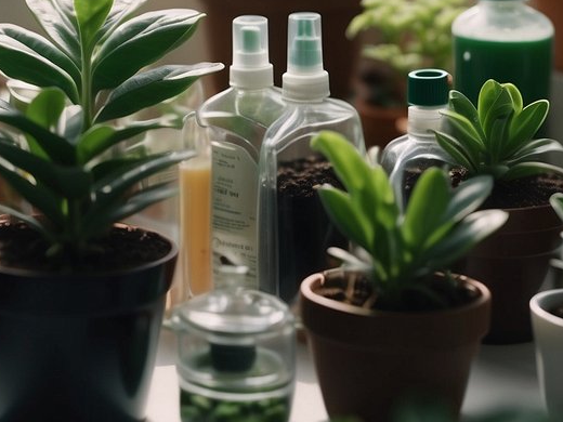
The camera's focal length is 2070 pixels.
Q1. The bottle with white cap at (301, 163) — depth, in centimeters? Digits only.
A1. 124.9

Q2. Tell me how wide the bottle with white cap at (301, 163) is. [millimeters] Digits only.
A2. 60

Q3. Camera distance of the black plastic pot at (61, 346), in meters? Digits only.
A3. 1.096

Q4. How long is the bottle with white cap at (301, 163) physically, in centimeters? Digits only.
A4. 17.2

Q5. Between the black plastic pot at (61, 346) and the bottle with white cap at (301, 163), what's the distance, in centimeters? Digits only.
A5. 22.4

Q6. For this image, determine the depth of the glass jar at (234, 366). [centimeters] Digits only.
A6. 110.8

